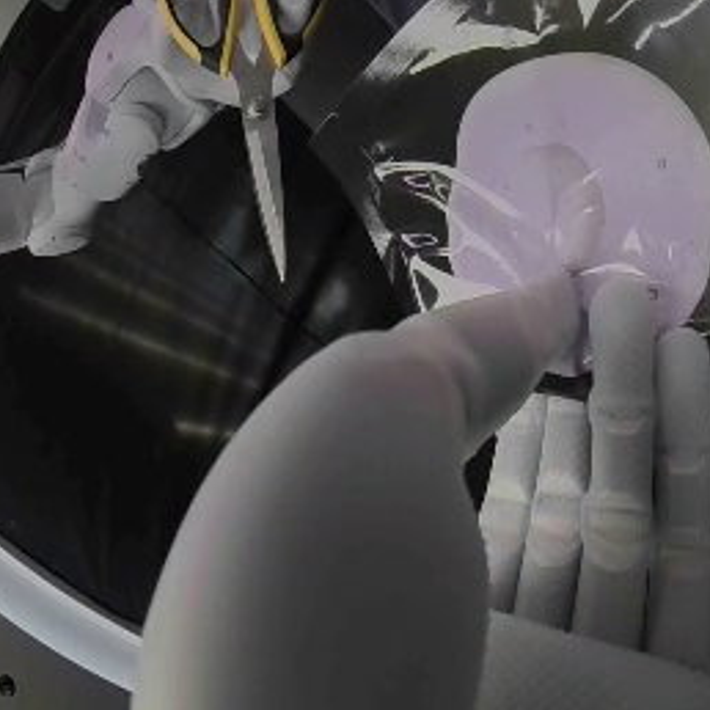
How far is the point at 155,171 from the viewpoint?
38.67 inches

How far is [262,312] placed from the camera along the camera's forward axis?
46.04 inches

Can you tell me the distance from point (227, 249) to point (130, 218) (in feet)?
0.985

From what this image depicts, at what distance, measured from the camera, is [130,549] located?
4.021ft

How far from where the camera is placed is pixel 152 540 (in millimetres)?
1250

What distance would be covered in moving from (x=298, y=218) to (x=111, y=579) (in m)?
1.293

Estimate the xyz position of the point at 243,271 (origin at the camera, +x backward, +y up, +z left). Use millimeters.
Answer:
(-1114, 206, 338)

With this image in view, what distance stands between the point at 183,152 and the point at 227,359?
51.7cm

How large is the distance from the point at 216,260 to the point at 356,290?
449 mm

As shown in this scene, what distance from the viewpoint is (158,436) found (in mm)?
1174

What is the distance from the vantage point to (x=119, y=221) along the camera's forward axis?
0.980 metres

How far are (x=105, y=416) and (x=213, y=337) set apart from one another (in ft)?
1.418

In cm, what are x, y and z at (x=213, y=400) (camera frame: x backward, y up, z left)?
(-120.4, -10.8, 47.3)

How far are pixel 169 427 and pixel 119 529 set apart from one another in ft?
1.315

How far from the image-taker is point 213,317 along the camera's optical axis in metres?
1.127

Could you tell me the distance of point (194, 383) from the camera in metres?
1.166

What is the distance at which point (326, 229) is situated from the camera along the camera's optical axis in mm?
1146

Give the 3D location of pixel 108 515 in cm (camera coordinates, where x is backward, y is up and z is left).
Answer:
(-116.9, -41.9, 92.4)
